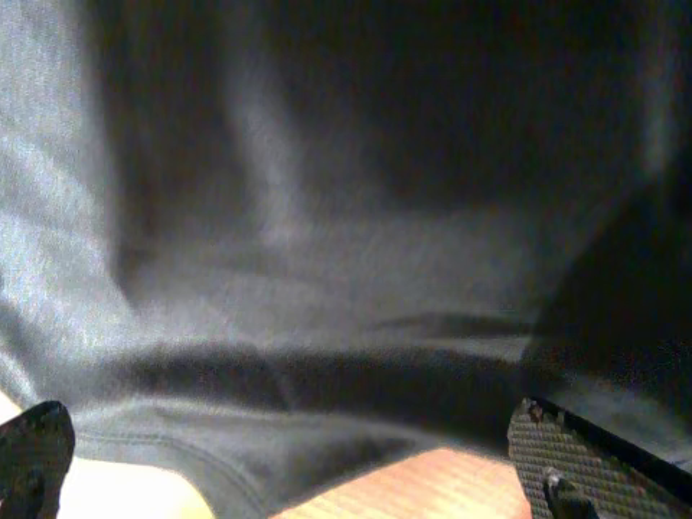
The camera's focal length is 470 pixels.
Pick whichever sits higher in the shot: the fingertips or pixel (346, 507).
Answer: The fingertips.
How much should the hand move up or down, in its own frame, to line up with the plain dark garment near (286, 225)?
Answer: 1.4 inches up.
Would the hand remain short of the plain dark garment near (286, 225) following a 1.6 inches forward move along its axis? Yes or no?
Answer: No.
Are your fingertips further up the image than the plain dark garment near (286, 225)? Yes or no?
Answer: No.
